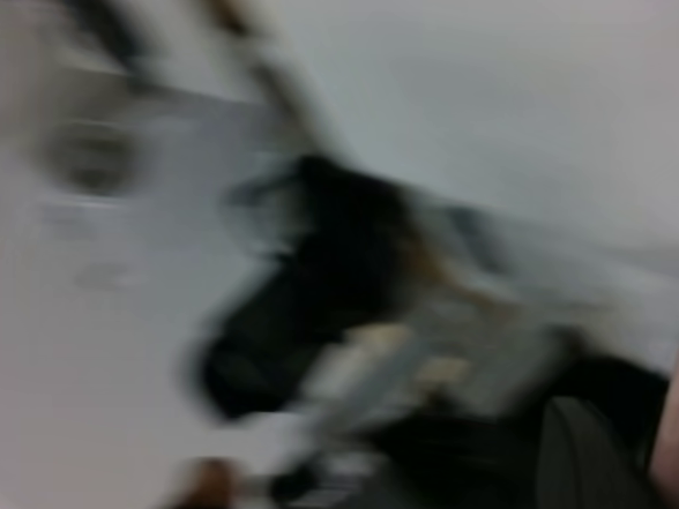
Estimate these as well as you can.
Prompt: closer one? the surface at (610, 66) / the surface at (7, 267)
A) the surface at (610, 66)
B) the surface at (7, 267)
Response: A) the surface at (610, 66)

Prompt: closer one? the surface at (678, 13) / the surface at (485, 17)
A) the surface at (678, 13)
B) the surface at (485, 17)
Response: A) the surface at (678, 13)

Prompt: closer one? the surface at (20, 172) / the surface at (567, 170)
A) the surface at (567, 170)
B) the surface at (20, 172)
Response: A) the surface at (567, 170)

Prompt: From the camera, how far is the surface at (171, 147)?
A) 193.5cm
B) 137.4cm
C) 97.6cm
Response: B) 137.4cm

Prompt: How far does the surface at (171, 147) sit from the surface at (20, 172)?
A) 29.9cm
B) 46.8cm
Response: A) 29.9cm

